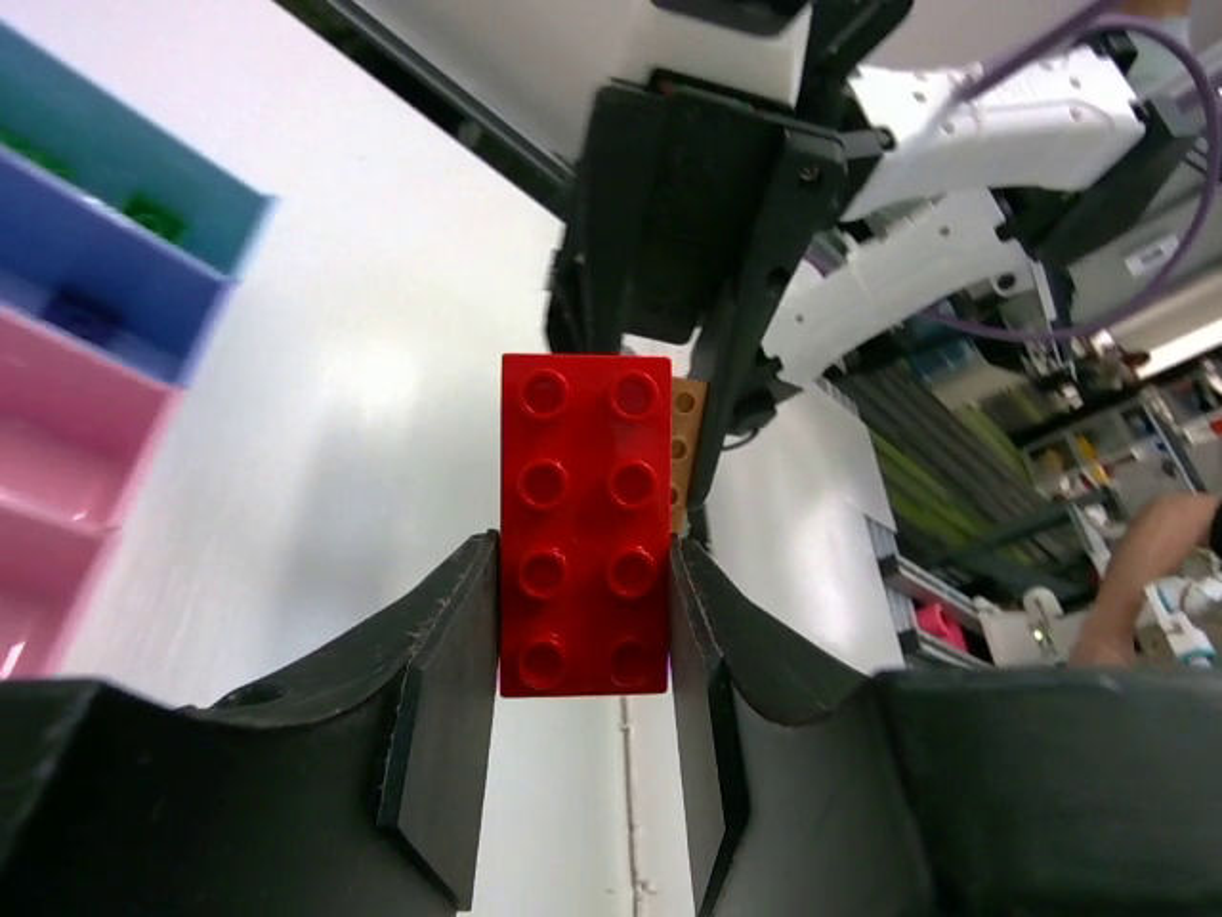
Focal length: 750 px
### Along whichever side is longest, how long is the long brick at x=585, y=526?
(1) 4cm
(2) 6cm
2

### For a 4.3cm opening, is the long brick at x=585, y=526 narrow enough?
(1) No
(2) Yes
2

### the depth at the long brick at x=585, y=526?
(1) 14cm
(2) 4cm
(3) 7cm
1

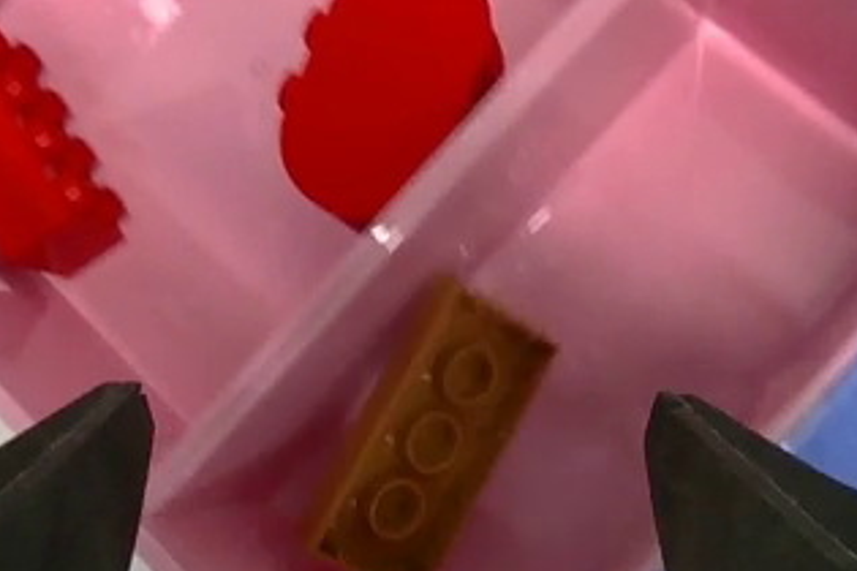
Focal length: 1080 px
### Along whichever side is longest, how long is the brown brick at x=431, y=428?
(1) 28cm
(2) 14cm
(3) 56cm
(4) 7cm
4

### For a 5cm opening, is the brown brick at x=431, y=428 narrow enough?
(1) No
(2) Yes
2

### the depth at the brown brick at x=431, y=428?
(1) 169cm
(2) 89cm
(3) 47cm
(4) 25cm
4

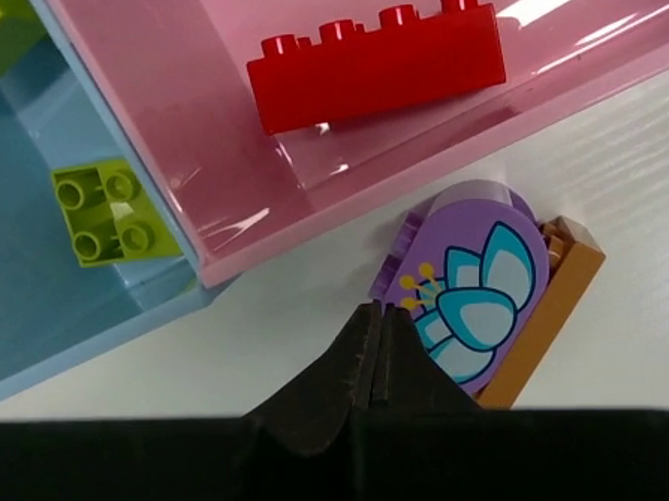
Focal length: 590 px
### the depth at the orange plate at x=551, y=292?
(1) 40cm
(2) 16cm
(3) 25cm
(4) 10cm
2

